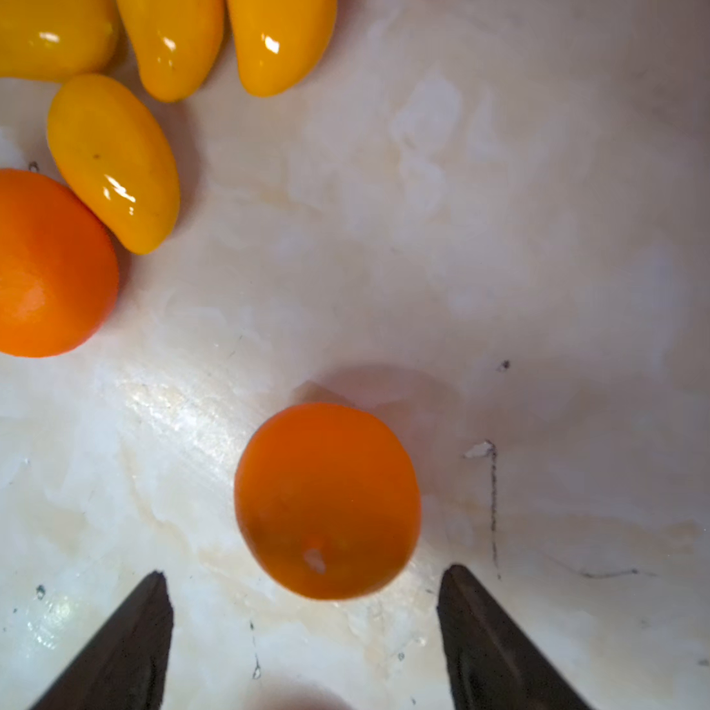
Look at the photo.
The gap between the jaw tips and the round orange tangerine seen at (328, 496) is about 2 cm.
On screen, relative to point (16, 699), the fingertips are higher.
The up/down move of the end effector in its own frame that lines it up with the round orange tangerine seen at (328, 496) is 2 cm up.
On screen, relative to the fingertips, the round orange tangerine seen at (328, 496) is higher.
